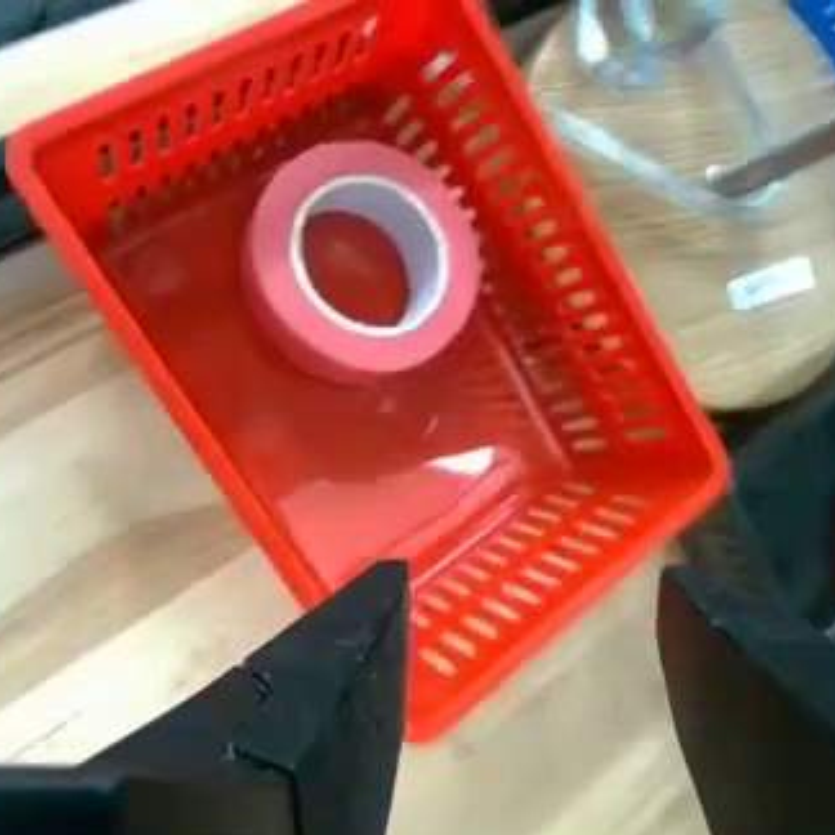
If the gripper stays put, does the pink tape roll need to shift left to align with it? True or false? False
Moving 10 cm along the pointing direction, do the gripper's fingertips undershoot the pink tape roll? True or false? True
